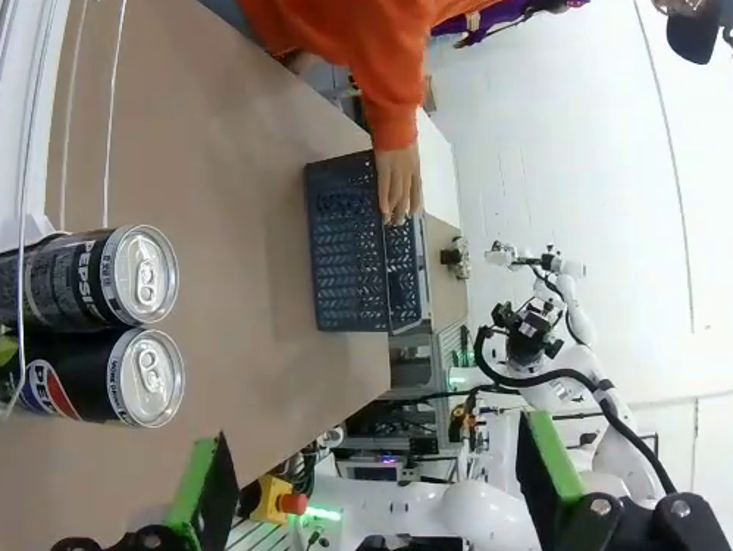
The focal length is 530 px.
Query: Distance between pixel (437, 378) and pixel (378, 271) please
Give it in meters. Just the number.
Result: 2.023
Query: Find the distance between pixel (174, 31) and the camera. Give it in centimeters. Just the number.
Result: 53.1
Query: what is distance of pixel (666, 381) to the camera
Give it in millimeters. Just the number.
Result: 3903
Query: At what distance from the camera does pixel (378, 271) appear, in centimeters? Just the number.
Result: 82.0
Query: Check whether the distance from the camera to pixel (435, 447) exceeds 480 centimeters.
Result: no
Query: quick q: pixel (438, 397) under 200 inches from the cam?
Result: yes
